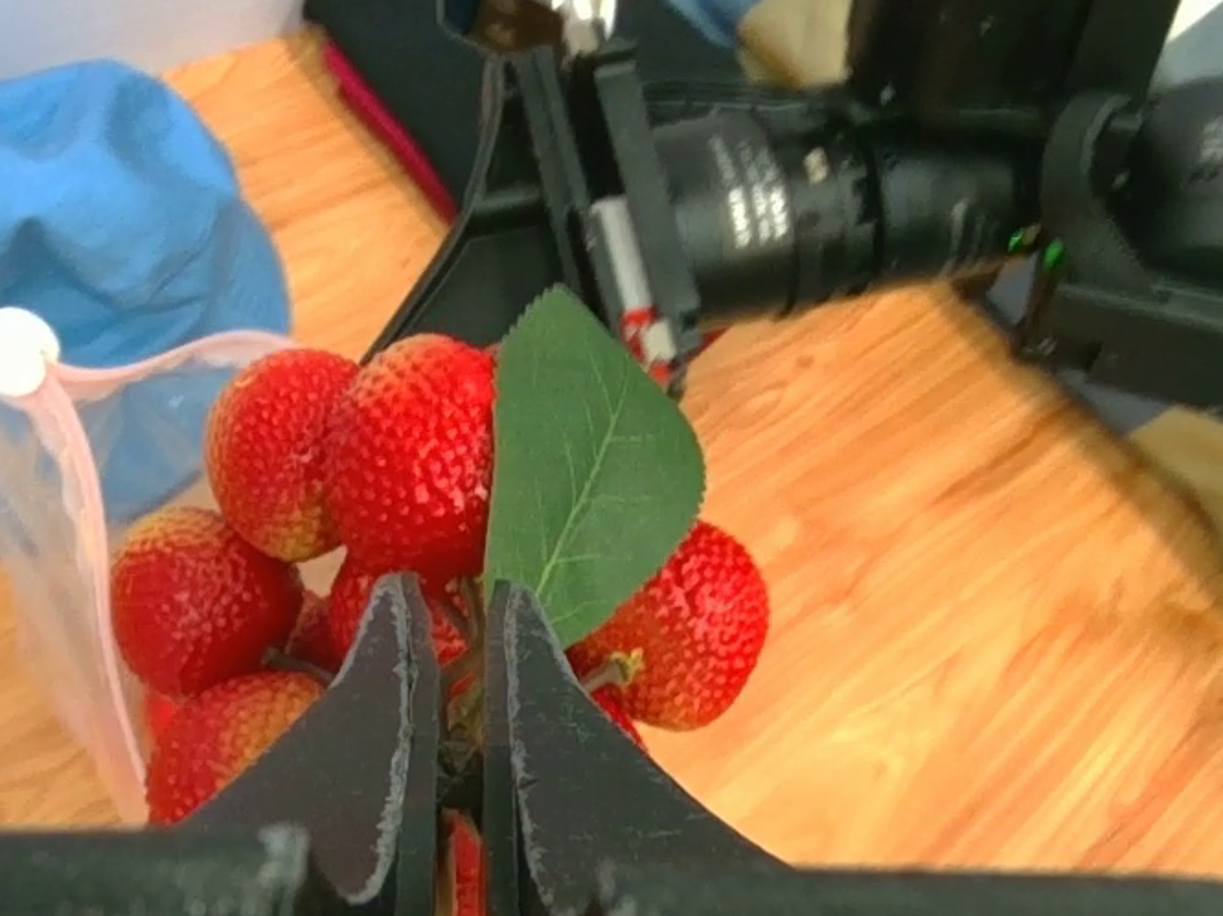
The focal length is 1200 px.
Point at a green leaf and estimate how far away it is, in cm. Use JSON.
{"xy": [598, 475], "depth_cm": 15.8}
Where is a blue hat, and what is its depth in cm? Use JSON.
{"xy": [35, 194], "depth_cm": 45.4}
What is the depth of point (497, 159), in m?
0.309
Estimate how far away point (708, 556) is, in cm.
17.4
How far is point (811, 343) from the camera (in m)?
0.717
